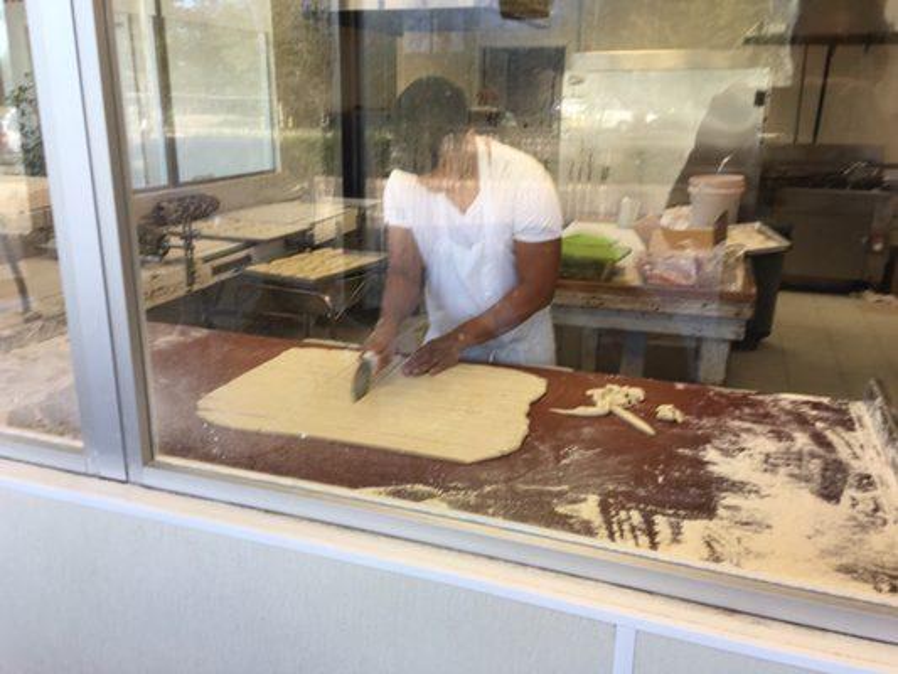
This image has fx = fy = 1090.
**Question:** Is the baker small enough across to fit a 1 meter opening? True or false?
**Answer:** True

**Question:** What's the distance to the white t-shirt from the camera position?
**Answer:** The scene depth at the white t-shirt is 3.18 meters.

**Question:** What's the z-distance of the green tray from the camera?
**Answer:** By my estimate, the green tray is 3.79 meters from the camera.

